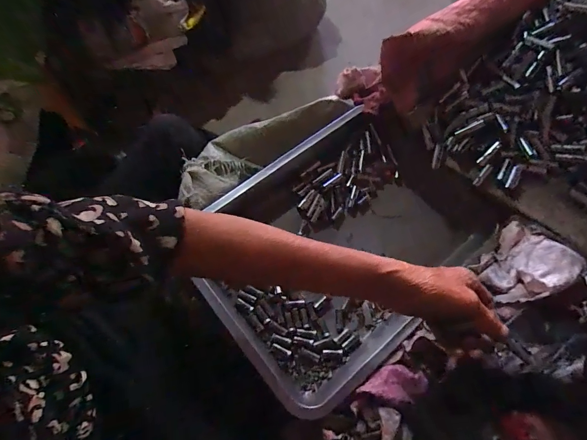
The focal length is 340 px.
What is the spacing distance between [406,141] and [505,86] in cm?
14.8

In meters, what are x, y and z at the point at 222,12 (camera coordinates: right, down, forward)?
(-0.228, -0.668, 1.109)

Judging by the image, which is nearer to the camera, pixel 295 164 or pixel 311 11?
pixel 295 164

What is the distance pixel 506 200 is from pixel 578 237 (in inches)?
3.48

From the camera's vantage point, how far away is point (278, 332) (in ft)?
1.416

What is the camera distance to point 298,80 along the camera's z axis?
3.981ft

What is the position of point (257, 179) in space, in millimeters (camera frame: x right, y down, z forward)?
(-50, -56, 477)

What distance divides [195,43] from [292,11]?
1.143 feet

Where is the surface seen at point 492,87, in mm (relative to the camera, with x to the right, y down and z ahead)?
(277, -185, 481)

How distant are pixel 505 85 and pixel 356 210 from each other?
0.267 meters

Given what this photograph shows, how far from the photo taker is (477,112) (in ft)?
1.548

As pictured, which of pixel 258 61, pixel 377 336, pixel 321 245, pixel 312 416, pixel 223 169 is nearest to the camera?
pixel 321 245

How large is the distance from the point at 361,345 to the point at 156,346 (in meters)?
0.257

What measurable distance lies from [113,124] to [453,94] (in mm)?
805

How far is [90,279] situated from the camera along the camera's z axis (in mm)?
253

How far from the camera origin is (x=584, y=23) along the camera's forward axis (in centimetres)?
44.5

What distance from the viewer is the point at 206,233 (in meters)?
0.294

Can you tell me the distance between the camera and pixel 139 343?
0.429 m

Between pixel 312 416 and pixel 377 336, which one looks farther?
pixel 377 336

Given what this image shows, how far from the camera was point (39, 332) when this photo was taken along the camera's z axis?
388mm

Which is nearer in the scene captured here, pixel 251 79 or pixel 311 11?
pixel 311 11

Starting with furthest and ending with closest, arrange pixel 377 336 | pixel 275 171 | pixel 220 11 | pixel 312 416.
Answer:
pixel 220 11
pixel 275 171
pixel 377 336
pixel 312 416

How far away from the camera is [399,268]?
314 millimetres
